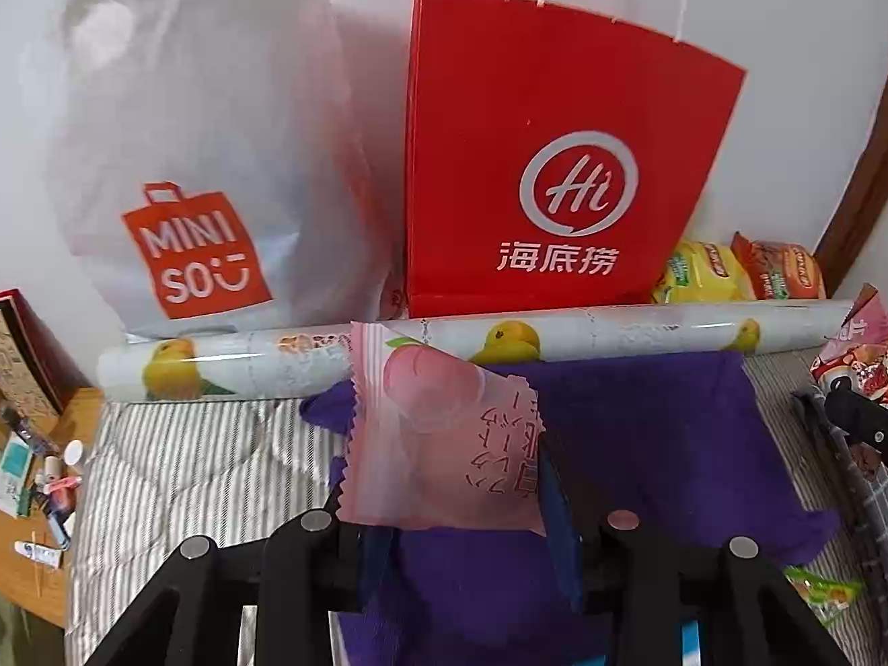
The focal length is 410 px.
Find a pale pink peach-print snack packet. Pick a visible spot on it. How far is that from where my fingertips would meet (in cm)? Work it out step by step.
Where the fingertips would meet: pixel (467, 444), depth ~ 13.1 cm
Pale pink peach-print snack packet: pixel (442, 442), depth ~ 9.8 cm
Forward = object depth - fingertip depth = 9.8 - 13.1 = -3.3 cm
Right of the fingertips ~ -0.6 cm
Down from the fingertips ~ -0.9 cm
Total distance = sqrt(forward**2 + right**2 + down**2) = sqrt((-3.3)**2 + (-0.6)**2 + (-0.9)**2) = 3.5 cm
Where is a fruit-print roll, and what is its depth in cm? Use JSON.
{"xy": [610, 331], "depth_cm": 30.0}
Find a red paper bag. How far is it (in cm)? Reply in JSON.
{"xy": [563, 139], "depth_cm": 22.7}
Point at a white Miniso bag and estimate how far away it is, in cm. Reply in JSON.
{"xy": [206, 139], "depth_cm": 16.0}
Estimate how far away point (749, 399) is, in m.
0.30
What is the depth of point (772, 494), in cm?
25.5
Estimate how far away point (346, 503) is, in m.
0.08
